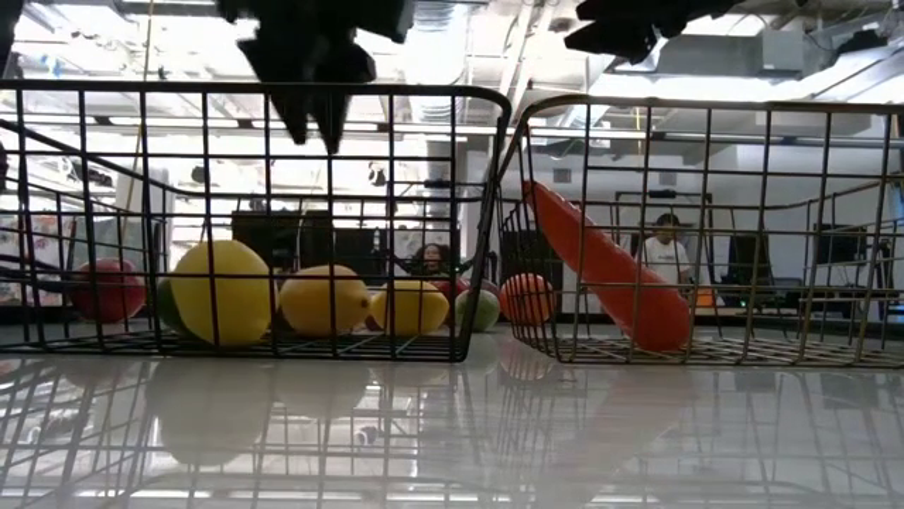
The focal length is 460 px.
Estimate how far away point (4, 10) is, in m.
0.387
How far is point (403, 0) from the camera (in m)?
0.347
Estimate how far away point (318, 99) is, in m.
0.418
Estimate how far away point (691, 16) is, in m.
0.410
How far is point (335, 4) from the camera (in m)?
0.343
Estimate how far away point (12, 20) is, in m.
0.393
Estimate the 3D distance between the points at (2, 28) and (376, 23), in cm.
32.0
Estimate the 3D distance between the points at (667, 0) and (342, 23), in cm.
25.8
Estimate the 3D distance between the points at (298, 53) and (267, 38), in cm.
2.4
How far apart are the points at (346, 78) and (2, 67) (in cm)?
29.0
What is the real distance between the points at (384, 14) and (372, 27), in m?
0.037
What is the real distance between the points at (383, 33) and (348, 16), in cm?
3.2
